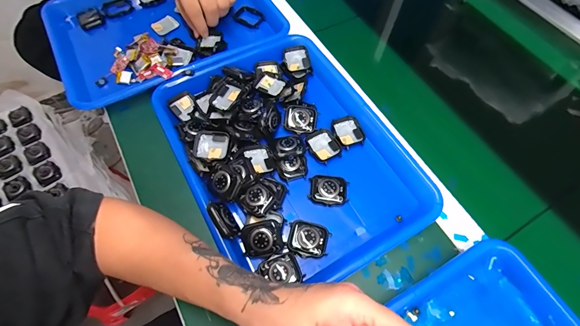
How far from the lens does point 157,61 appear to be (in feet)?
1.436

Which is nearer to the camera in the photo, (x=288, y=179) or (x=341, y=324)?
(x=341, y=324)

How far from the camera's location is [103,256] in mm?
289

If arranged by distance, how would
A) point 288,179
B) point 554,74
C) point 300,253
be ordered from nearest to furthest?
point 300,253 → point 288,179 → point 554,74

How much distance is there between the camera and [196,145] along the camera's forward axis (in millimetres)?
373

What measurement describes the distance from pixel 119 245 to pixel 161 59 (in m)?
0.274

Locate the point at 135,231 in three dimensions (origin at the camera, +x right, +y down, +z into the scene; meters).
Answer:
(-0.147, 0.065, 0.290)

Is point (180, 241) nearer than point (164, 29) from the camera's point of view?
Yes

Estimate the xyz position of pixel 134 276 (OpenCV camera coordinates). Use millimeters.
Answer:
(-153, 111, 297)

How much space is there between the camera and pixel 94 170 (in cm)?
60.8

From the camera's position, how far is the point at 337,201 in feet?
1.174

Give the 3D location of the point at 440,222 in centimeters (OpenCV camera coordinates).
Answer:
(18.0, 7.2, 36.3)

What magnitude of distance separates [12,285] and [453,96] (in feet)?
3.099

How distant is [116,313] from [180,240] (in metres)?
0.775

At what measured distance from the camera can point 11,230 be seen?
0.255 m

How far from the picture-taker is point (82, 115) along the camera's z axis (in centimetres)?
125.3

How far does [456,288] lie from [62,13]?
0.681 meters

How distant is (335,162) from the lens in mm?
389

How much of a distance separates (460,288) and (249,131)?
0.296 meters

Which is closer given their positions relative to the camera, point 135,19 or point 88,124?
point 135,19

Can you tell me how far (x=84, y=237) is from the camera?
11.25 inches

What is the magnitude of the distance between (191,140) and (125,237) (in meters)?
0.138

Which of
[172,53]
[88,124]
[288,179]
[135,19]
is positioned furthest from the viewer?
[88,124]
